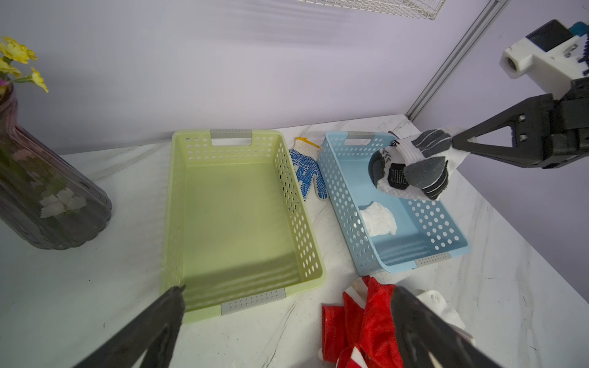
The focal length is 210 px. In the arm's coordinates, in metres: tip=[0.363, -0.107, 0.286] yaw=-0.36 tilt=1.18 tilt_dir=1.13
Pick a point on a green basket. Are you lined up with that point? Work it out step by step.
Green basket: pixel (242, 253)
Where the gripper would land, going straight down: (251, 346)
Offset right in the image ~ -0.030 m
Offset up in the image ~ 0.120 m
Image right, in the arm's axes = (cos(yaw), sin(yaw)) = (cos(-0.36), sin(-0.36)) = (0.936, -0.352)
Image up, in the arm's axes = (-sin(yaw), cos(yaw)) = (0.352, 0.936)
Move = offset right * image right + offset up * image up = -0.030 * (0.936, -0.352) + 0.120 * (0.352, 0.936) = (0.014, 0.123) m
New position = tip + move = (0.363, -0.107) + (0.014, 0.123) = (0.377, 0.016) m
Distance to move = sqrt(0.014**2 + 0.123**2) = 0.124 m
Lined up (within 0.02 m)? 0.124 >= 0.02, so no
